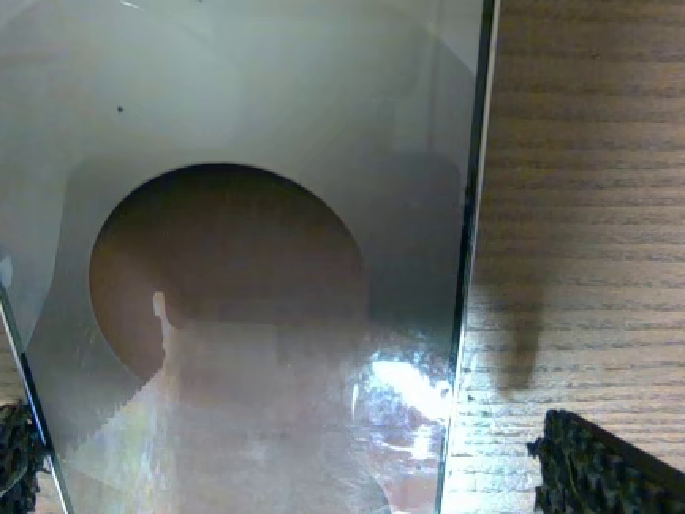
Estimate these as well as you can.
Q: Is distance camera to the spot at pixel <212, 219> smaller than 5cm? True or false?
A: false
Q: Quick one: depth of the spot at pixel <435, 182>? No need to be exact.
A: It's about 9cm away.
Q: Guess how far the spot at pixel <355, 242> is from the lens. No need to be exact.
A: Depth: 9cm.
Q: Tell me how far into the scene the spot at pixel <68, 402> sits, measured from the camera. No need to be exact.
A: That's 10cm.
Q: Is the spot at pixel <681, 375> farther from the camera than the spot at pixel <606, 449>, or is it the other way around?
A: It would be the spot at pixel <681, 375>.
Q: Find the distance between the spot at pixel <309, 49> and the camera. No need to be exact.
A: 8cm.
